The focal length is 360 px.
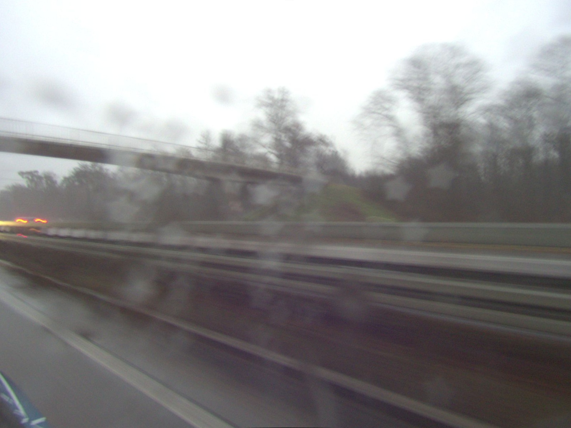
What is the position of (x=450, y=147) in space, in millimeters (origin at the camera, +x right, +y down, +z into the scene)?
(18276, -7195, 39089)

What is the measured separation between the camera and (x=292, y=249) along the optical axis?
15.6 feet

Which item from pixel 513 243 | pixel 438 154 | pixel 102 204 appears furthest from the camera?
pixel 438 154

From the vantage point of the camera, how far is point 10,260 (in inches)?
453

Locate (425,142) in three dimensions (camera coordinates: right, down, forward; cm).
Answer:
(1513, -754, 3818)

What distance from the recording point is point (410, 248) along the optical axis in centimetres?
380

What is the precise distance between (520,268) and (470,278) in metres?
0.45

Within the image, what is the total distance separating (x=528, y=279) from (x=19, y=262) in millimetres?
13292

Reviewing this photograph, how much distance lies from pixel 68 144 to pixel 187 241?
1905cm

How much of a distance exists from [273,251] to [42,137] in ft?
79.5

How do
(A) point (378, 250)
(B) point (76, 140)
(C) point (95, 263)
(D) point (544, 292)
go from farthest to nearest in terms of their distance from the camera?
(B) point (76, 140)
(C) point (95, 263)
(A) point (378, 250)
(D) point (544, 292)

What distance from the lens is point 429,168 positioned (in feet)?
121

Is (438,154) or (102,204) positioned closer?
(102,204)

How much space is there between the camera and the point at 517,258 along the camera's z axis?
3.19 meters

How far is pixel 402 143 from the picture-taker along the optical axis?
47.5 meters

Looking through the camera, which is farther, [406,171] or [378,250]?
[406,171]

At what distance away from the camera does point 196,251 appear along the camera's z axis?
723 cm

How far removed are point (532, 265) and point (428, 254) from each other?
934 millimetres

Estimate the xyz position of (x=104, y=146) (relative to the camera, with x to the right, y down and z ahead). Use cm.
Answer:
(-1321, -479, 2622)

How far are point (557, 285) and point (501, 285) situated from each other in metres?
0.60

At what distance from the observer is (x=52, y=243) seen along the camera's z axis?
36.6 ft

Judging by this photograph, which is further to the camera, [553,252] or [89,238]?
[89,238]

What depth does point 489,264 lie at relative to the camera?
349 cm
